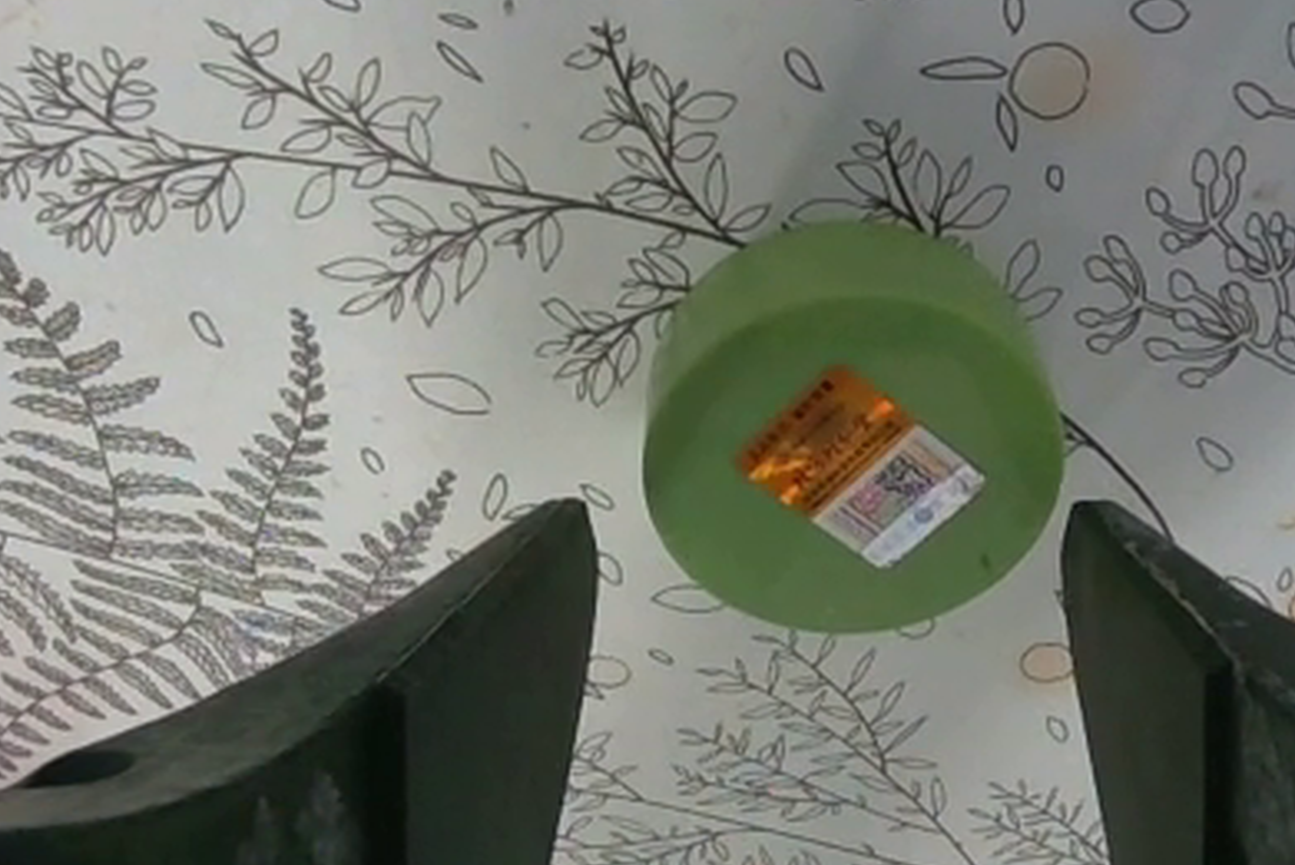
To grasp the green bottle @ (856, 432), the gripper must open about 2 inches.
